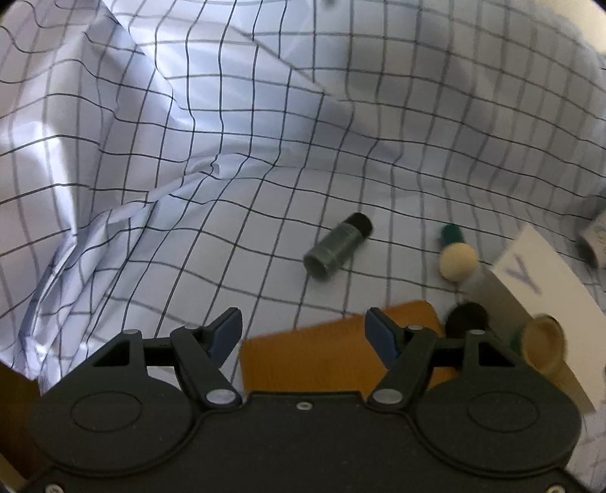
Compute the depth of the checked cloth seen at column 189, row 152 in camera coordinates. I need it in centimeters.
about 28.6 centimeters
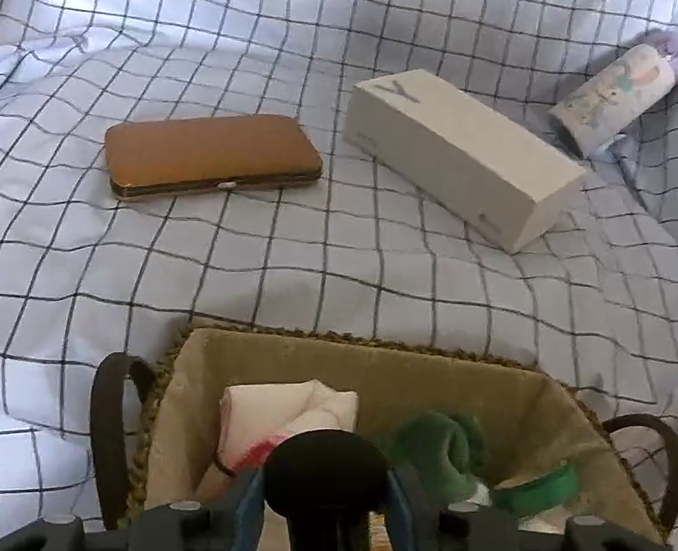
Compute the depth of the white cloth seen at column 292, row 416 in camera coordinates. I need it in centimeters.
about 26.6 centimeters
